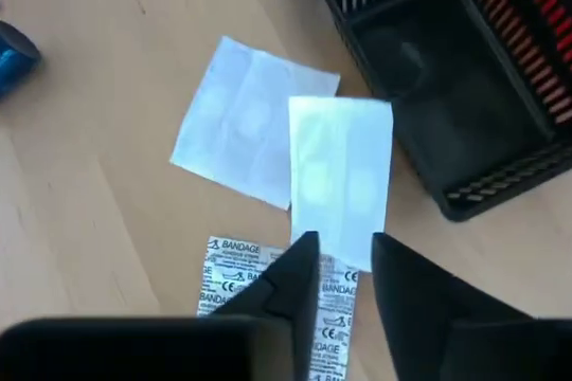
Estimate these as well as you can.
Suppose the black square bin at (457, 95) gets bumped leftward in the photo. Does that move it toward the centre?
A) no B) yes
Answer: B) yes
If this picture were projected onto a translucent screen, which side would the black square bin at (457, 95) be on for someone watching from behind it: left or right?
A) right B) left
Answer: B) left
